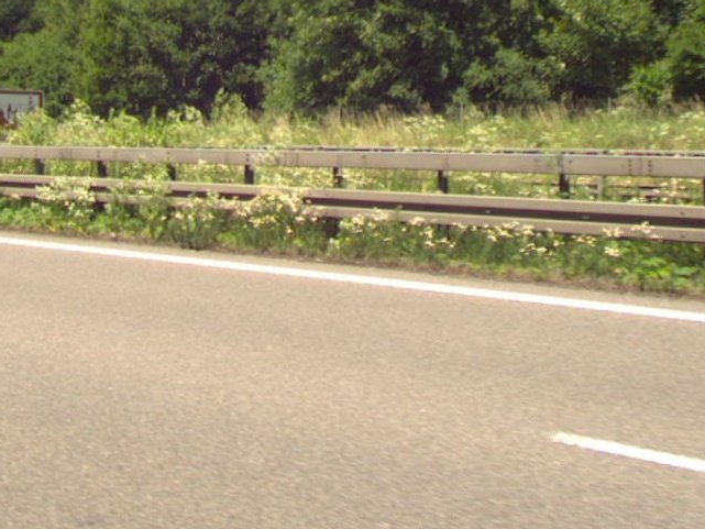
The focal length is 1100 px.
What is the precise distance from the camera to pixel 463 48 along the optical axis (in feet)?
144

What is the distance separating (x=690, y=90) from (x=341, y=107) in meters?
13.0

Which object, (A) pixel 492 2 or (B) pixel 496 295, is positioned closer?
(B) pixel 496 295

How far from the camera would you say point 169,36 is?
5324 cm

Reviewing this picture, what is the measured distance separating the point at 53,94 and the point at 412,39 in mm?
25413

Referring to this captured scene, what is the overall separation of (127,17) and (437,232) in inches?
1863

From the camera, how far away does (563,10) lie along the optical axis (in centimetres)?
4011

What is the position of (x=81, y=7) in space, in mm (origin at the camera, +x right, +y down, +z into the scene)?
(-16255, -14925, 63512)

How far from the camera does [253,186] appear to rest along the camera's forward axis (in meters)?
14.2

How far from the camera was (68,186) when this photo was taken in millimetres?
14168

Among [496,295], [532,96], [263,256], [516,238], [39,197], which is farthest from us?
[532,96]

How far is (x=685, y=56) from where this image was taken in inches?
1494

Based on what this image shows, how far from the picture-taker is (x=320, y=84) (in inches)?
1769

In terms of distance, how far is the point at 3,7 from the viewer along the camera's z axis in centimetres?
6428

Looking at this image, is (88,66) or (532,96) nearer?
(532,96)

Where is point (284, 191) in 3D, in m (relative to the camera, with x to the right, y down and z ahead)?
(-0.78, -0.79, 12.37)

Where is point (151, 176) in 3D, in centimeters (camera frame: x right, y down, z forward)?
(-270, -113, 1455)

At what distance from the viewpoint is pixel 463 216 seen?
441 inches

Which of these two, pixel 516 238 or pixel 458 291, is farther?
pixel 516 238

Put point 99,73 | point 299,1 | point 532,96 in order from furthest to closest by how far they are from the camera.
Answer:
point 99,73
point 299,1
point 532,96

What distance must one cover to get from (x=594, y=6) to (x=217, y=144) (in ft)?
91.2

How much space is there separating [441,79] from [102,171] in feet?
97.9

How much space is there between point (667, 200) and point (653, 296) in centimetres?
199
